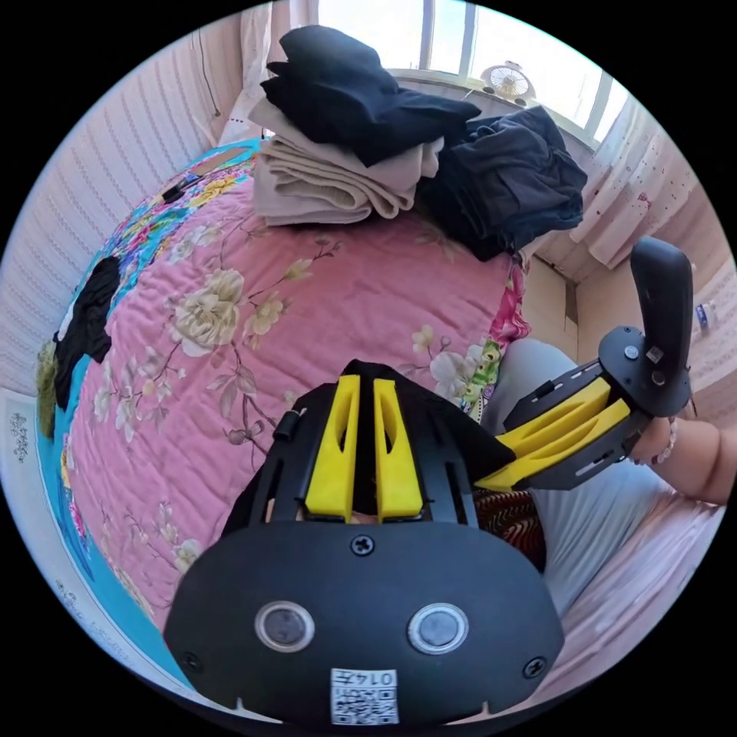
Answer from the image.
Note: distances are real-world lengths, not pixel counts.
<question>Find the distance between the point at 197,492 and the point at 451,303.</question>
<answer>Roughly 583 millimeters.</answer>
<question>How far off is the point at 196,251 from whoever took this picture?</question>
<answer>Roughly 424 millimeters.</answer>
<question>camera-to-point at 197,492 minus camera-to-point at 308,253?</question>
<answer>Roughly -141 millimeters.</answer>
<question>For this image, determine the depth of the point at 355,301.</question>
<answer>Roughly 374 millimeters.</answer>
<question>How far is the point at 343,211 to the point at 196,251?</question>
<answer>Roughly 444 millimeters.</answer>
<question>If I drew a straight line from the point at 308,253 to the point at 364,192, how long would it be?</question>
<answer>Roughly 174 millimeters.</answer>
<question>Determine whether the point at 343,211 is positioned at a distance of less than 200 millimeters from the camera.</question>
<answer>No.</answer>
